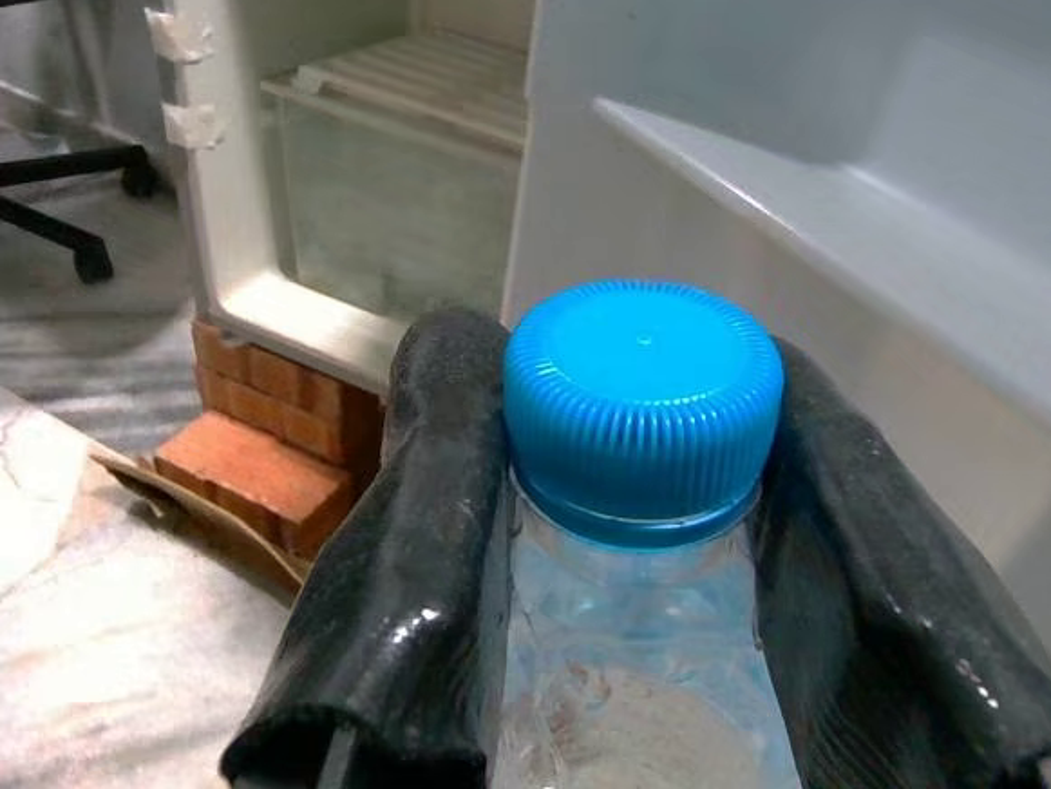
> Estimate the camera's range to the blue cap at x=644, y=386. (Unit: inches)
2.7in
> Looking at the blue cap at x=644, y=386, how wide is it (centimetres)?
2.7cm
